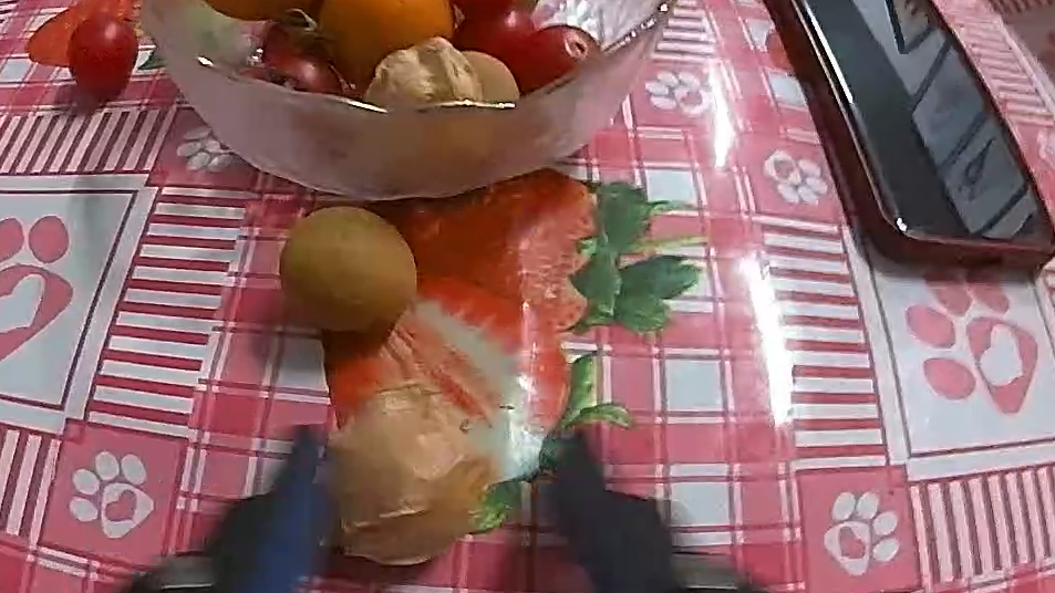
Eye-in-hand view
The peeled fruit at pixel (350,276) measures 1 inch across.
Measured from the camera, the dark phone at pixel (933,176) is 6 inches away.
The estimated depth of the wrinkled tan fruit at pixel (497,81) from the camera is 6 inches.
distance from the wrinkled tan fruit at pixel (497,81) to the dark phone at pixel (933,176) is roughly 5 inches
